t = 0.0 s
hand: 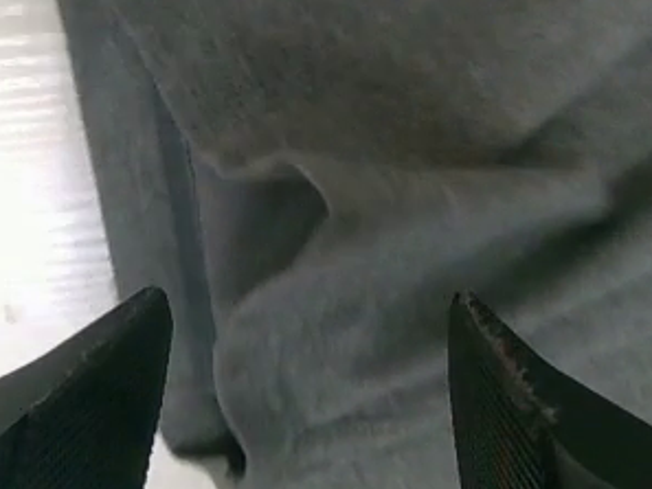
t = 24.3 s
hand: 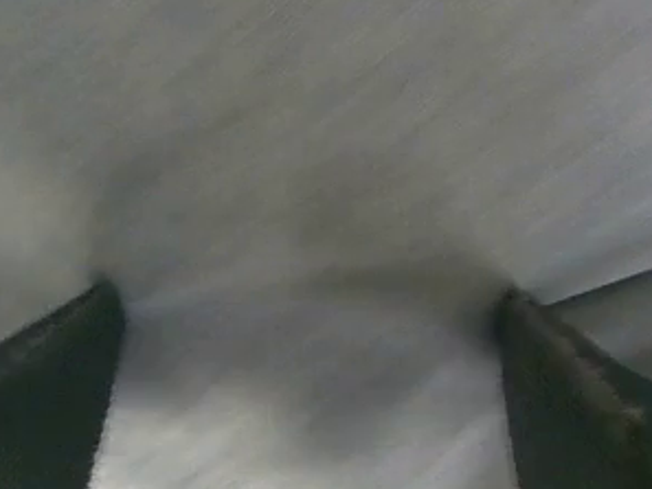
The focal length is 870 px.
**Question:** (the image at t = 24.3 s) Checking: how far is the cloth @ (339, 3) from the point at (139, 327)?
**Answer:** 0.069 m

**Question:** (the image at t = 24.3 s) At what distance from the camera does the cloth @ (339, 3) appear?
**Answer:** 0.125 m

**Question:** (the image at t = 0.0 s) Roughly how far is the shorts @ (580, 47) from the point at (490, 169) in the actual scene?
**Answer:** 0.035 m

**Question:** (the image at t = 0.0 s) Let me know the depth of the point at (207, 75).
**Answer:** 0.188 m

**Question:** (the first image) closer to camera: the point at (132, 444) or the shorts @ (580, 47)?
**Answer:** the point at (132, 444)

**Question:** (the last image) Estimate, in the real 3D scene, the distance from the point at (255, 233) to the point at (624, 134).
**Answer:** 0.062 m

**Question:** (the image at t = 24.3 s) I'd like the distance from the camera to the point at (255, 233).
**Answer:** 0.146 m

